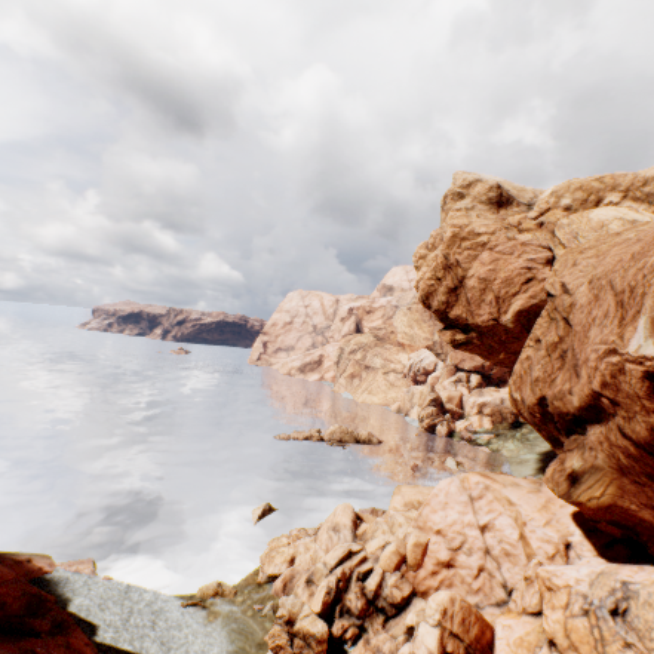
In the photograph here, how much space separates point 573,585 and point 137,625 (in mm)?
23633

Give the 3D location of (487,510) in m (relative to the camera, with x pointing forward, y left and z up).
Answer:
(28.65, -9.70, -11.23)

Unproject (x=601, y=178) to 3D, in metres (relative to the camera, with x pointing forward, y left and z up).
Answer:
(57.74, -32.83, 17.62)

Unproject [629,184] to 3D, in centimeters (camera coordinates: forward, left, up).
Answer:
(5579, -3498, 1633)

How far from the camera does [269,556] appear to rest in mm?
34646

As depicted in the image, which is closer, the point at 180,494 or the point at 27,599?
the point at 27,599

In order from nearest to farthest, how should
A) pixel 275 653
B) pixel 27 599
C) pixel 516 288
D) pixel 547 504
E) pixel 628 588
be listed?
pixel 628 588, pixel 27 599, pixel 275 653, pixel 547 504, pixel 516 288

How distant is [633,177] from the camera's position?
55756 mm

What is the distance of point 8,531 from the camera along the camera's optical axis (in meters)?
37.9

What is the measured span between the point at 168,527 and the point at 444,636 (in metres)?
27.1

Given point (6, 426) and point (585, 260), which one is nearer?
point (585, 260)

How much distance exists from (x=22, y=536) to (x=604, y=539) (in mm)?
41266

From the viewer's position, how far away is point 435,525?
97.6ft

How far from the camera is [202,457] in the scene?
6092 cm

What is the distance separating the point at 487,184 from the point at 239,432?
5208cm

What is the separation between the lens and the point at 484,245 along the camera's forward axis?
2223 inches

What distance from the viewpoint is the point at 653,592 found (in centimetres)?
1926

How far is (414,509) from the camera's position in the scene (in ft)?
109

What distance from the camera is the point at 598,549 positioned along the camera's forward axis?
24218 millimetres

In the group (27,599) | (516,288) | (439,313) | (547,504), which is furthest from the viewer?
(439,313)

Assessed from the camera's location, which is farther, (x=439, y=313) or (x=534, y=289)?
(x=439, y=313)

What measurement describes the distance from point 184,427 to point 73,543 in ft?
121

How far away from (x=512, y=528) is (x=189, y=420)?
61635 mm
